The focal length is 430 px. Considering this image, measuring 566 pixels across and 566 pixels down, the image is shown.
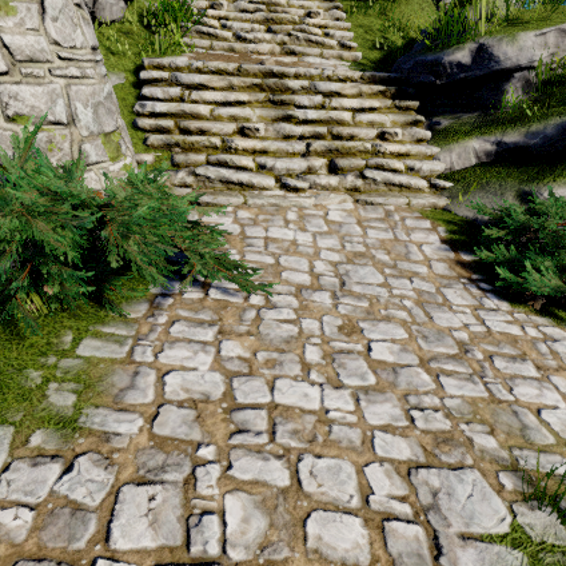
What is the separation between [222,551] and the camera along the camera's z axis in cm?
199

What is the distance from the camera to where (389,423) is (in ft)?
9.65

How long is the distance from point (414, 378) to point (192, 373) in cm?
173

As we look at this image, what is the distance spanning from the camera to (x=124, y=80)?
7150mm

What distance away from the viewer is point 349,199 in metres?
6.31

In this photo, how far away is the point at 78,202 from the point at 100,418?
1607 millimetres

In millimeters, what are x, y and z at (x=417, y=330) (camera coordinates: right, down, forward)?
(1242, 445, 4071)

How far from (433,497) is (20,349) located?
287cm

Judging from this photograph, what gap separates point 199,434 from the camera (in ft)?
8.42

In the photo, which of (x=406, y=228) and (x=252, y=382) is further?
(x=406, y=228)

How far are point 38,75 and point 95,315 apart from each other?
2.25 m

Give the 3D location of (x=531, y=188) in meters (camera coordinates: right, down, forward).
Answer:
(3.41, -1.30, 6.11)

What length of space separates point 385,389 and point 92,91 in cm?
388

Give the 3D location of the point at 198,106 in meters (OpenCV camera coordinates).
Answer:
(-1.35, -2.78, 6.67)

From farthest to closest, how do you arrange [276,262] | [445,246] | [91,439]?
[445,246] → [276,262] → [91,439]

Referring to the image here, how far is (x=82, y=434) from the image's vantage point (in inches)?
94.9

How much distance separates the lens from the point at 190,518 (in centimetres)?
210

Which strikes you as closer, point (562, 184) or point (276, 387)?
point (276, 387)

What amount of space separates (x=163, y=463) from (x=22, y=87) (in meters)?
3.44

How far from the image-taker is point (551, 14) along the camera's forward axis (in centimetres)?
733

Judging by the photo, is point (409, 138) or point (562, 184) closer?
point (562, 184)

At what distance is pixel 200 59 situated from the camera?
7830 millimetres

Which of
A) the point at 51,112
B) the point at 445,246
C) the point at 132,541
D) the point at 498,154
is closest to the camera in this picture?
the point at 132,541
